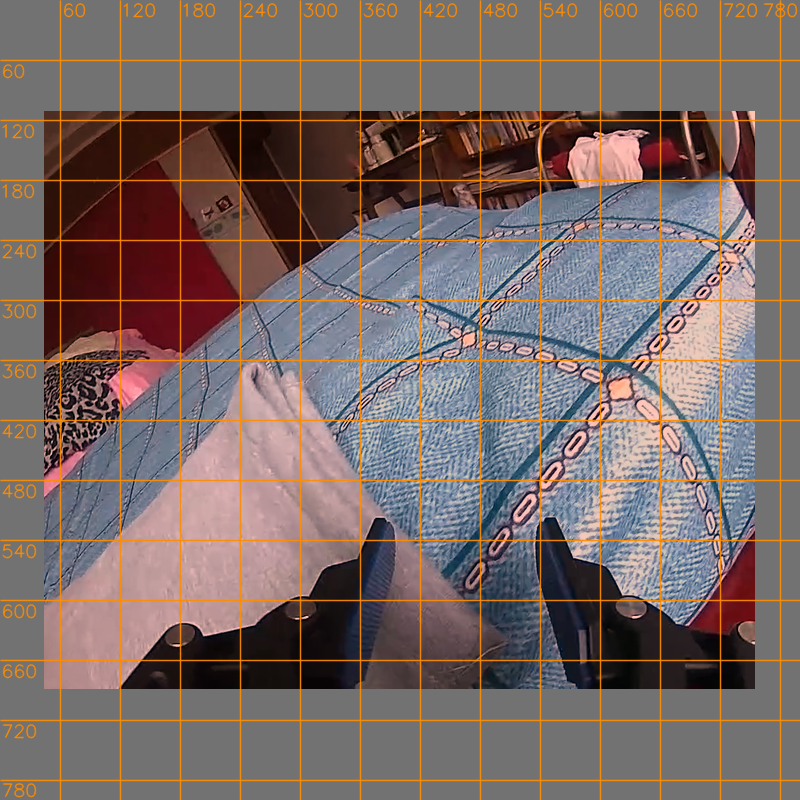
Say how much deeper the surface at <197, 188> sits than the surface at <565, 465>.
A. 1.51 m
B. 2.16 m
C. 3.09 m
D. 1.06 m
C
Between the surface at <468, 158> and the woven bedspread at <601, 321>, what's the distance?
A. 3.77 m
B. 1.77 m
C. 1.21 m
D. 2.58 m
D
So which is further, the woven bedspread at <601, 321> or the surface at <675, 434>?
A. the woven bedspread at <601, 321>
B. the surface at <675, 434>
A
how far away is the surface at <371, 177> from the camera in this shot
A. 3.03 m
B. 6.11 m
A
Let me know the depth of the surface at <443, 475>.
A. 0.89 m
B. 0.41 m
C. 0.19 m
C
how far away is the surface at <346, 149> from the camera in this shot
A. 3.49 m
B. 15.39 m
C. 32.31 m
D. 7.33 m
A
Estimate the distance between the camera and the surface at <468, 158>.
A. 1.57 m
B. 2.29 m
B
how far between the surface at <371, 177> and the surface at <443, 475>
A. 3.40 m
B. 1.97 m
A
